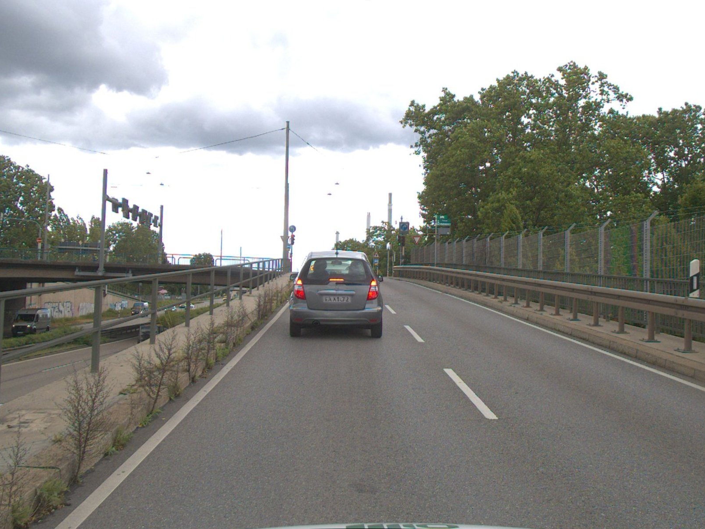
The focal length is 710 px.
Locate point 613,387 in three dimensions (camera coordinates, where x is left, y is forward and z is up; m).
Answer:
(-3.23, 8.75, -1.45)

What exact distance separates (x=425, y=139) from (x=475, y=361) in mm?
43605

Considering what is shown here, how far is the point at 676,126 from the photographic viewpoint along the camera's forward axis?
6502 cm

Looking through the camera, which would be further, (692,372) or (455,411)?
(692,372)

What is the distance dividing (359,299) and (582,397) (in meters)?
5.59

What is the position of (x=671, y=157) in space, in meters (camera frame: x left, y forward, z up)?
(-28.93, 64.00, 9.28)

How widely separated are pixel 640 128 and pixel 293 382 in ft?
218

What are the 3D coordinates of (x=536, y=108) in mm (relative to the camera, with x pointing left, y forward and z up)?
(-13378, 51471, 10797)

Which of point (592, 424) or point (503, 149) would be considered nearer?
point (592, 424)

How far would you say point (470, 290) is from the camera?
2946cm

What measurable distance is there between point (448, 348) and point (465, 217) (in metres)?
32.2

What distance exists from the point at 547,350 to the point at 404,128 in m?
40.7

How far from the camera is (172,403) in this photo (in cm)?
738

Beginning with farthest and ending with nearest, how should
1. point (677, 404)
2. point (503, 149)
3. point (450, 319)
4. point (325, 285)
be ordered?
point (503, 149) → point (450, 319) → point (325, 285) → point (677, 404)

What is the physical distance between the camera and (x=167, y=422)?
6641 millimetres

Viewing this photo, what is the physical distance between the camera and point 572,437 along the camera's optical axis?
6274mm

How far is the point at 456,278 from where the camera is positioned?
106 ft

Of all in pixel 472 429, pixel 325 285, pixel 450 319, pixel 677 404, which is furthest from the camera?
pixel 450 319

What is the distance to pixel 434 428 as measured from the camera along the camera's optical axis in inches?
257

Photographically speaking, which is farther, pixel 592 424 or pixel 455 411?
pixel 455 411

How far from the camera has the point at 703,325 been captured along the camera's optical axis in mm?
12157

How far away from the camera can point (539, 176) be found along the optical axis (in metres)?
40.8

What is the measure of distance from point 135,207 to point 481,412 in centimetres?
6792
